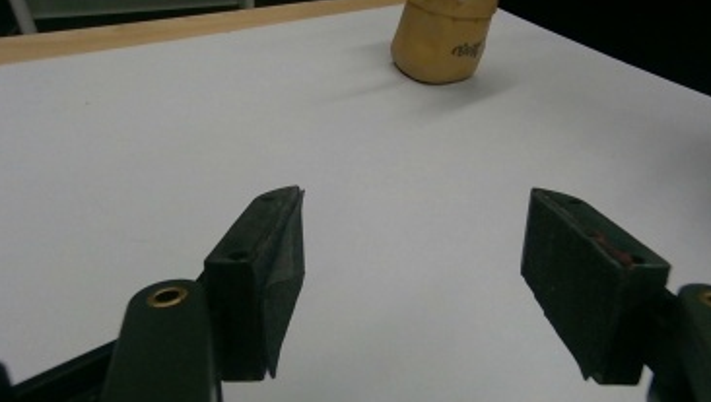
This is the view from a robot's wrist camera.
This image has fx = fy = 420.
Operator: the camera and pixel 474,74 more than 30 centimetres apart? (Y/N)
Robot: Y
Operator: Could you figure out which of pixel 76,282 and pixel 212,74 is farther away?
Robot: pixel 212,74
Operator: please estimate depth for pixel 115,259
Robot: 19.6 centimetres
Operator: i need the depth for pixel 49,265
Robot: 18.9 centimetres
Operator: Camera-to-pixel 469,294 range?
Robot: 20.7 centimetres
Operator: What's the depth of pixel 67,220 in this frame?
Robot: 20.9 centimetres
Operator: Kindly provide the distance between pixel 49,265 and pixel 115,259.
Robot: 2.6 centimetres
